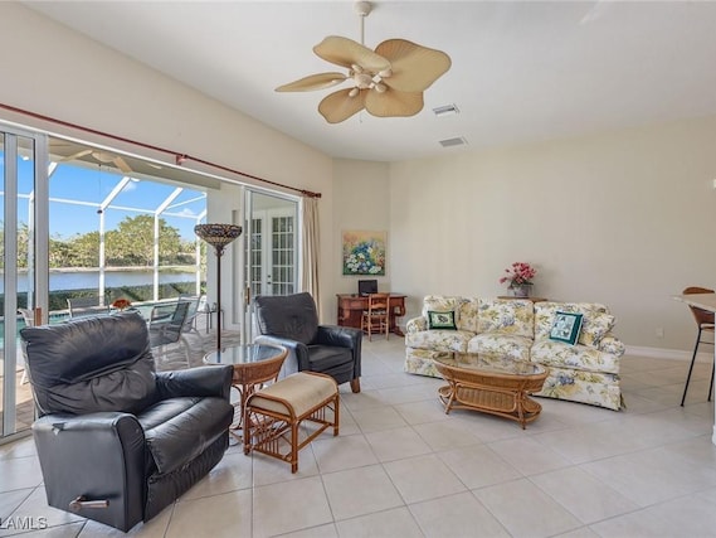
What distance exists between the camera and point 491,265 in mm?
5749

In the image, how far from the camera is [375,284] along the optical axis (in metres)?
6.27

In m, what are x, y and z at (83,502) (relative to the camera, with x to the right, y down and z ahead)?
(-1.29, 1.10, 1.69)

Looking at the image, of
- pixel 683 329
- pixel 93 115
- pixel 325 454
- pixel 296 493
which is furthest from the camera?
pixel 683 329

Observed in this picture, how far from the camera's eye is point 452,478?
216cm

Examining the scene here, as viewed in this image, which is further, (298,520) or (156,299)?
(156,299)

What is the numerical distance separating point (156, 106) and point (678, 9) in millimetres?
4286

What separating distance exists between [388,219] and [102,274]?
447 cm

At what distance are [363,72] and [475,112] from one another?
2640mm

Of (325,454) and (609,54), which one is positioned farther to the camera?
(609,54)

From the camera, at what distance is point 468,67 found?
10.7 ft

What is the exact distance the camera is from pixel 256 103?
13.6 feet

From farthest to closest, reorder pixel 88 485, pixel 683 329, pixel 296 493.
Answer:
1. pixel 683 329
2. pixel 296 493
3. pixel 88 485

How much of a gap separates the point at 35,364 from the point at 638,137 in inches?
259

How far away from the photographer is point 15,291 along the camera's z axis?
260 centimetres

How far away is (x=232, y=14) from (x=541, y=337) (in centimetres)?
402

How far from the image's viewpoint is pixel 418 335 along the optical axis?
158 inches

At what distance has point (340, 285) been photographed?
20.8 ft

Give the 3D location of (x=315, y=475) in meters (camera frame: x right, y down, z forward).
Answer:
(-0.26, 1.28, 2.20)

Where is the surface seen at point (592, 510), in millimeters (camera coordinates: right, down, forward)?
(1240, 1278, 1860)

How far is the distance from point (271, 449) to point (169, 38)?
330 centimetres

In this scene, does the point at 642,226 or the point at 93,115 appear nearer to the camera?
the point at 93,115

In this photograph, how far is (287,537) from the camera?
1.71 meters
